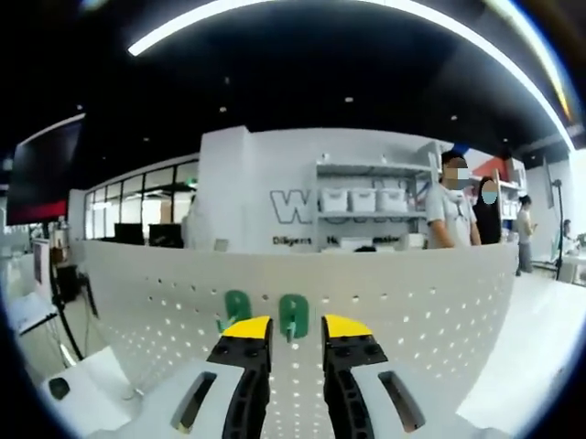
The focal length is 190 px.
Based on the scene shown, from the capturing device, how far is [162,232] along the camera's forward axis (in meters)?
2.79

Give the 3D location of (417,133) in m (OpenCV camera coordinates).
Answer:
(1.945, -1.504, 2.404)

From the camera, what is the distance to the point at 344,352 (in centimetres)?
6.7

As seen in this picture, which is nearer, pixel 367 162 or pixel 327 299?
pixel 327 299

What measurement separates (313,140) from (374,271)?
2.81 meters

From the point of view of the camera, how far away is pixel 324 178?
8.310 feet

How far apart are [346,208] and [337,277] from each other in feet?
6.39

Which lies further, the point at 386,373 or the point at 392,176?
the point at 392,176

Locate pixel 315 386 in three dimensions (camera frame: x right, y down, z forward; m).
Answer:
(0.020, 0.172, 0.156)

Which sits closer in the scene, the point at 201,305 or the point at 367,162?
the point at 201,305

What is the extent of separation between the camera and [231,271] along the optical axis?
0.533 feet

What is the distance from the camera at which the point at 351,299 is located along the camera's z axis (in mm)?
151

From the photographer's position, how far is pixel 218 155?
2518mm

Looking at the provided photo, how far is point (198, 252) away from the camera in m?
0.17

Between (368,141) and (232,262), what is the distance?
291.3cm

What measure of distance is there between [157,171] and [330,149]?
12.020 ft

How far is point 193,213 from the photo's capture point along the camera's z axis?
2.40 metres

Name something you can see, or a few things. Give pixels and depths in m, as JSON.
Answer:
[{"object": "plate", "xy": [412, 302], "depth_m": 0.144}]
